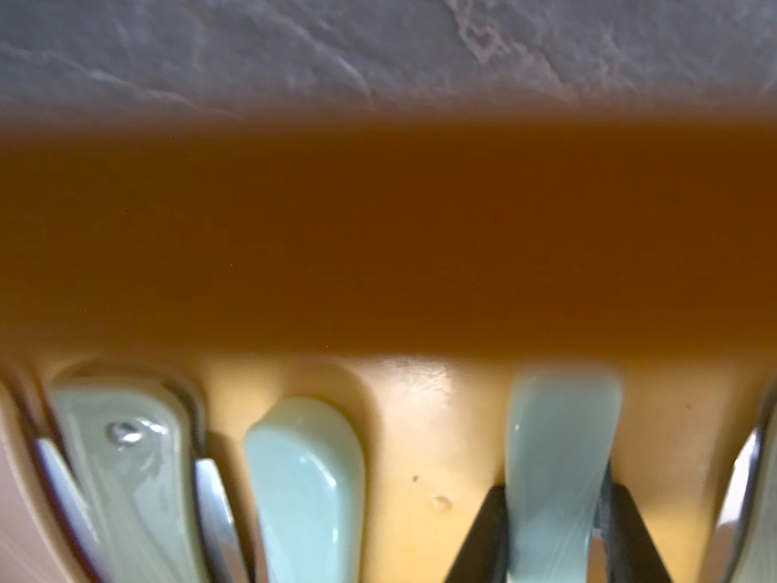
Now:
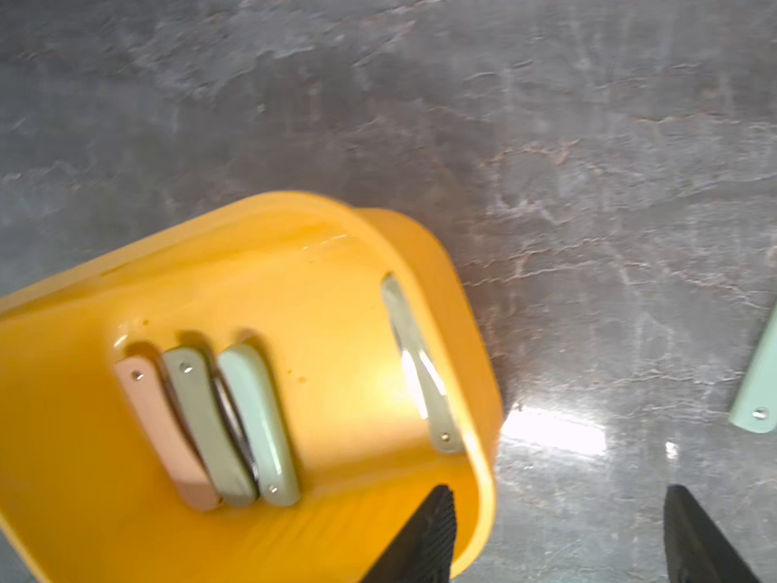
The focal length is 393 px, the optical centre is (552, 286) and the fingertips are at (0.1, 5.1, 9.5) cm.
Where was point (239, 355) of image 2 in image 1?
[309, 436]
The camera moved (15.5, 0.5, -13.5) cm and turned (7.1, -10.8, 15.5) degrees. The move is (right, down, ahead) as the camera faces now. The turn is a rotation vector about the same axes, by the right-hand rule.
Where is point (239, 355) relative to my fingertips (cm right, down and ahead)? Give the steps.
In image 1: (309, 436)
Lens distortion: small
Without the rotation = (309, 436) rotated by (-7.1, 10.8, -15.5) degrees = (442, 529)
Parallax in x = 442 - 239 = 203 px
Pixels from centre = 442 - 552 = -110 px
Depth = (focal length · move right - pixels from centre · move ahead) / parallax = (393 · 15.5 - (-110) · (-13.5)) / 203 = (6091.5 - 1485) / 203 = 4606.5 / 203 = 22.7 cm
Right of the camera ≈ -18.2 cm
Down from the camera ≈ 3.7 cm
From the fingertips = (right, down, depth) - fingertips = (-18.2, 3.7, 22.7) - (0.1, 5.1, 9.5) = (-18.3, -1.4, 13.2) cm
Between the fingers? no
